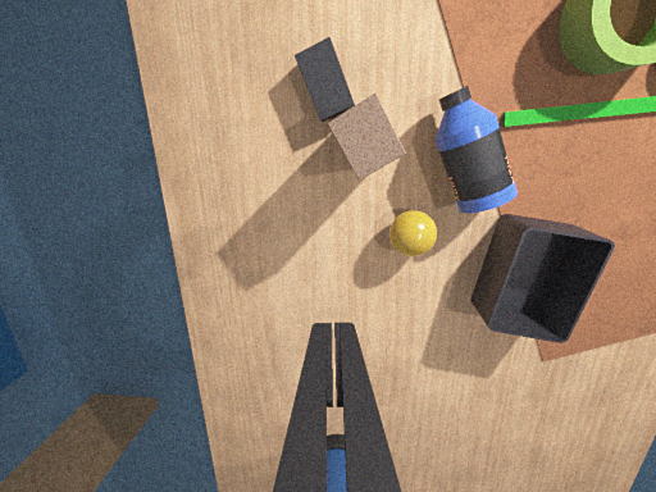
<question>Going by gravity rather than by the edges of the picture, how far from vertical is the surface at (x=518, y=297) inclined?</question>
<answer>90°</answer>
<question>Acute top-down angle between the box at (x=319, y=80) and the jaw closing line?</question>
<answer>68°</answer>
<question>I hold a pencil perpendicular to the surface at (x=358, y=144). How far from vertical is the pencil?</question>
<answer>0°</answer>
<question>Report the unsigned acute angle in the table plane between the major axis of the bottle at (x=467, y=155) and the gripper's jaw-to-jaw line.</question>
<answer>66°</answer>
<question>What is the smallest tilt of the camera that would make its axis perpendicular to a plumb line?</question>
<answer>70°</answer>
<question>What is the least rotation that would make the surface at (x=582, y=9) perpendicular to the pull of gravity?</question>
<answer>90°</answer>
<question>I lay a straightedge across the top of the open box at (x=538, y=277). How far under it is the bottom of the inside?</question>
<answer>60 millimeters</answer>
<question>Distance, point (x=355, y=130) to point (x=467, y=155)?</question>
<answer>130 millimeters</answer>
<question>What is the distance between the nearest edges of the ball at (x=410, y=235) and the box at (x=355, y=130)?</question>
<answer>72 millimeters</answer>
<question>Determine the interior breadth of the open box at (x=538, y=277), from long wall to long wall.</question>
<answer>90 millimeters</answer>
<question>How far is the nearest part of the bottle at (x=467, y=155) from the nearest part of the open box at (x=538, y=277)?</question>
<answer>35 millimeters</answer>
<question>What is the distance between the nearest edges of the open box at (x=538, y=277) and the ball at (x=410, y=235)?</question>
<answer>78 millimeters</answer>
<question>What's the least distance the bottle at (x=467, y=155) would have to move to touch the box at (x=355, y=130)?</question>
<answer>44 millimeters</answer>
